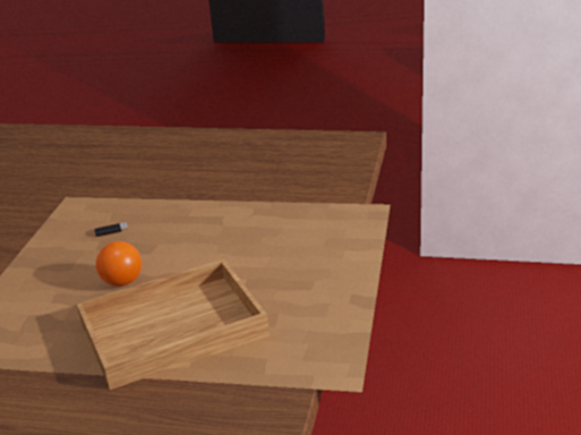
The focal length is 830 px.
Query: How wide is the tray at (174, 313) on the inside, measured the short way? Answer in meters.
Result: 0.12 metres
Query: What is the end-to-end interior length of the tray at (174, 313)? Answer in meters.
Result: 0.18 metres
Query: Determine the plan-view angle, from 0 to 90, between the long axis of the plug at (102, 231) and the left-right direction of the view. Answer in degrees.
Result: 18°
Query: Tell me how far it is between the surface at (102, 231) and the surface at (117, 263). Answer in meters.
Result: 0.16 metres
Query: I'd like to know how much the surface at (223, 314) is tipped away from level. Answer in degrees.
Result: 0°
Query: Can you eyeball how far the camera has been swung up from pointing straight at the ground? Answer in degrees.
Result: 61°
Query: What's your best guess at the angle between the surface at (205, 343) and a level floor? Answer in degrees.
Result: 90°
